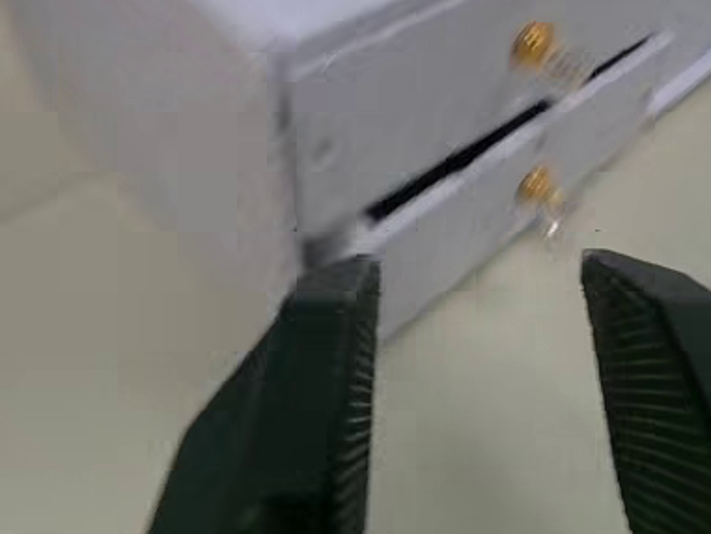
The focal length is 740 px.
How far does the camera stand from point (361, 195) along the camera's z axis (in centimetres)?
17.2

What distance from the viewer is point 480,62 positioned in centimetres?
17.2

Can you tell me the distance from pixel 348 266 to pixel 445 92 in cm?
9.3

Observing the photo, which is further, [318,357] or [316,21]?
[316,21]

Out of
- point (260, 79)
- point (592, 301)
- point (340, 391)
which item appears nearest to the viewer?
point (340, 391)

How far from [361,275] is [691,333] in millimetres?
36

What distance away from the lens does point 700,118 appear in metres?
0.297

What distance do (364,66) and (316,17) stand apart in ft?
0.046

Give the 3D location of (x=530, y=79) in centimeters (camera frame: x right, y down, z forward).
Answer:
(4.7, -5.1, 19.3)

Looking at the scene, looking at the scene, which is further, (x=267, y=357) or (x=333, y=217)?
(x=333, y=217)

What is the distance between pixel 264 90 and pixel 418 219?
0.205 ft

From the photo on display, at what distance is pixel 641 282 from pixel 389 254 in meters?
0.111

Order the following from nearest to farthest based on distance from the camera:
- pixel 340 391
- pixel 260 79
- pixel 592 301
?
pixel 340 391, pixel 592 301, pixel 260 79

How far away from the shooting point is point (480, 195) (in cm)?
20.6

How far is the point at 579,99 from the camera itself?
8.50 inches

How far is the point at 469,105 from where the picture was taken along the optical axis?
0.180 m

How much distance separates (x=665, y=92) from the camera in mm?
286

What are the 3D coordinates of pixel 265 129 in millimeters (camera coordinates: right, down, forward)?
(-18, -28, 148)

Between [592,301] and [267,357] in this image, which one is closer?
[267,357]

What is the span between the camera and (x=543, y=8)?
0.578ft

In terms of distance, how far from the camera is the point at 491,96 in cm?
18.4

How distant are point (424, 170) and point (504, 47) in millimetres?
37

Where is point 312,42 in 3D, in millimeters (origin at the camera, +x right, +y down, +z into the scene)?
(-9, -44, 141)
